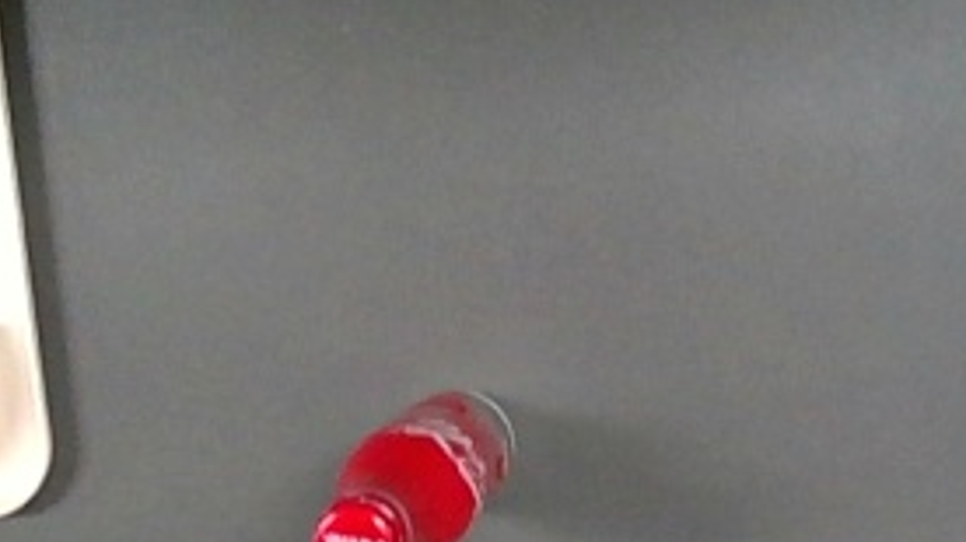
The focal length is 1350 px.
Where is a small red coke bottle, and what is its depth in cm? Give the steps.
Location: (418, 484)
Opposite edges: (356, 447), (465, 529)
Span in pixels = √((465 - 356)² + (529 - 447)²) = 136 px
True span ≈ 4.9 cm
Distance = focal length × true span / span in pixels = 1350 × 4.9 / 136 = 48.6 cm
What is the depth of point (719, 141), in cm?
57.8
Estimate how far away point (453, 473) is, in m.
0.490
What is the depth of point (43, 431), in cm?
61.5
